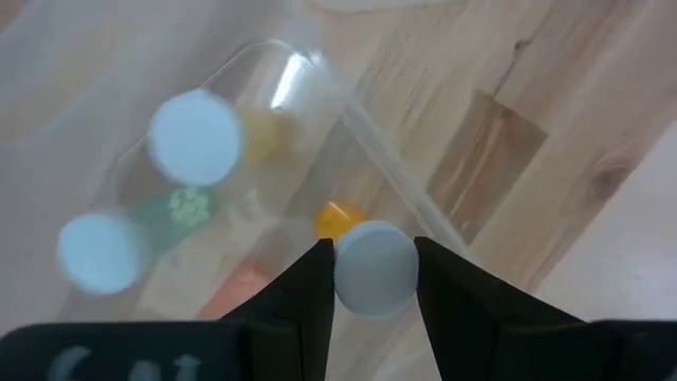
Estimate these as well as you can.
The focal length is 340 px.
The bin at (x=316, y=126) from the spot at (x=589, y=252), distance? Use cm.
15 cm
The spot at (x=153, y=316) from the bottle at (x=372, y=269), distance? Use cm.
15 cm
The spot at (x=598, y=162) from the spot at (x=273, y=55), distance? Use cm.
16 cm
